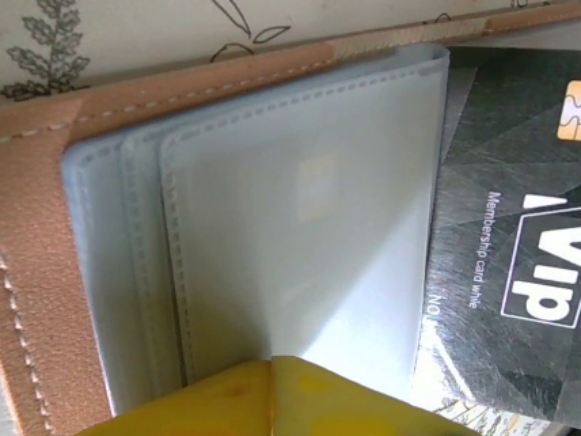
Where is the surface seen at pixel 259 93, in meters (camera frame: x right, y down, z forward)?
(-0.004, -0.018, 0.074)

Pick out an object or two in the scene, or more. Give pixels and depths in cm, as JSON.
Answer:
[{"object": "floppy salmon-brown leather card holder", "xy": [12, 272], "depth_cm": 6.0}]

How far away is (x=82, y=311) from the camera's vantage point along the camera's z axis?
6.8cm

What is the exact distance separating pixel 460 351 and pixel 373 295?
3.2 cm

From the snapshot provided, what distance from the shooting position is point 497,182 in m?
0.10

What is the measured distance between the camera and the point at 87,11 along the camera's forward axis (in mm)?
61

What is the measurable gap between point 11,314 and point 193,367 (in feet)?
0.10

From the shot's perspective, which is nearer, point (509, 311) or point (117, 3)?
point (117, 3)

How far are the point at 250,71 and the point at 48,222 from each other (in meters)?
0.03

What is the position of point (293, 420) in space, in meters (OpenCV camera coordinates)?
(0.000, 0.026, 0.070)

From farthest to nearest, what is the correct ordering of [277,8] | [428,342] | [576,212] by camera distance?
[428,342] > [576,212] > [277,8]

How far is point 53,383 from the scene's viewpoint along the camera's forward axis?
7.0 centimetres

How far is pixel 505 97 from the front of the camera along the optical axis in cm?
9.8

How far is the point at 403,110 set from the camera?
0.09 metres

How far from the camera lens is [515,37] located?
11.3cm

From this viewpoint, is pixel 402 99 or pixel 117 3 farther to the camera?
pixel 402 99

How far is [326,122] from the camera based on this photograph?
0.08m

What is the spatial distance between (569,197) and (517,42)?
0.117ft
